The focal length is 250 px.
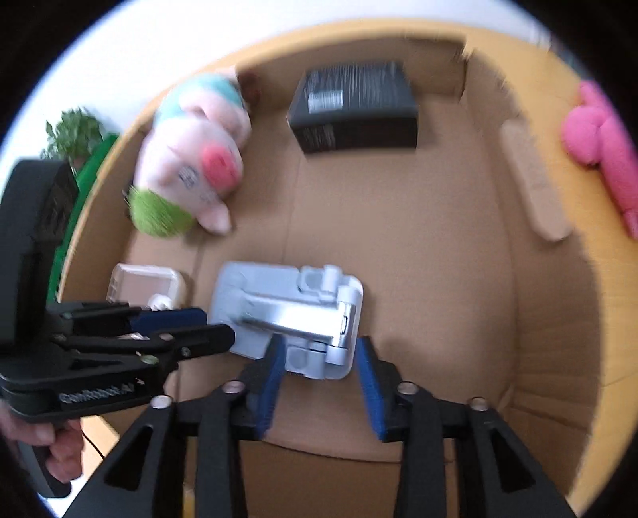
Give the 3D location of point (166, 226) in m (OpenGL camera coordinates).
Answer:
(-0.122, 0.037, -0.163)

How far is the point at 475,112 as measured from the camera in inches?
5.90

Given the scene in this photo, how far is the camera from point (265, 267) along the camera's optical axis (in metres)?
0.152

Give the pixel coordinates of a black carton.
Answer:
(355,108)

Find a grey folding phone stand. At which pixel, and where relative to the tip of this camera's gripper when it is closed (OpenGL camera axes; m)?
[287,315], offset (-0.020, 0.014, -0.005)

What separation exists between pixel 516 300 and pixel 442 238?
6.4 centimetres

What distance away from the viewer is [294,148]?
19.7 centimetres

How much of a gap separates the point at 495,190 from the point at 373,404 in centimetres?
16.2

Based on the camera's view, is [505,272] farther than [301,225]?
No

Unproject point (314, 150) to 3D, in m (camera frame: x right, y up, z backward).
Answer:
(-0.006, 0.102, -0.185)

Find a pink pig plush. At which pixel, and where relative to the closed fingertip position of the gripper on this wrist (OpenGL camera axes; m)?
(195, 159), offset (-0.090, 0.118, -0.016)

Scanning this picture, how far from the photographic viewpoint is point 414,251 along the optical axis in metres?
0.144

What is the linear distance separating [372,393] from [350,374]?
5.6 centimetres

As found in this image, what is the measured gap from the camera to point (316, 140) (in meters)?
0.175

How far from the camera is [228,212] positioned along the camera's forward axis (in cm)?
19.1

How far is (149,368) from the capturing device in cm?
7.6

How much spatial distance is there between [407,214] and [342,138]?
7.9 centimetres

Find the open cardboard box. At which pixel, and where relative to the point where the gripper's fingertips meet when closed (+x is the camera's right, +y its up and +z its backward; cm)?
(459, 303), offset (8.0, 1.9, 0.1)

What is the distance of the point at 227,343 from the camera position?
0.131 metres

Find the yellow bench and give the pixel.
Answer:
(606, 279)

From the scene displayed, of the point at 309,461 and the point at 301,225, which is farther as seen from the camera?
the point at 301,225

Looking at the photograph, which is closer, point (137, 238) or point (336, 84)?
point (336, 84)
